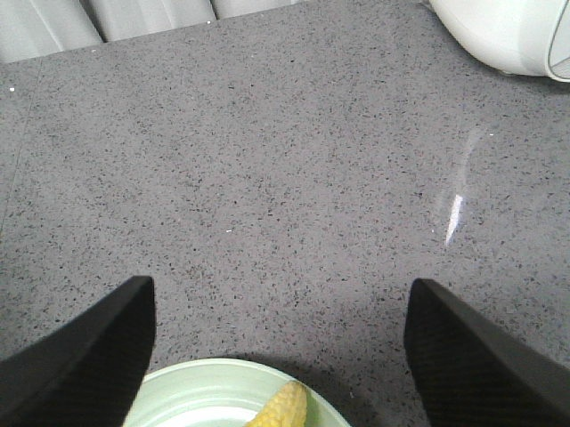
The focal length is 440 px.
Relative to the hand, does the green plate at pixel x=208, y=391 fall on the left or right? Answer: Left
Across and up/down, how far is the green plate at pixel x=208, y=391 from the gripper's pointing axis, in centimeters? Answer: 4.2 cm left; 11.9 cm down
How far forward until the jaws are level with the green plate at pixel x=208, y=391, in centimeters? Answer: Roughly 9.3 cm
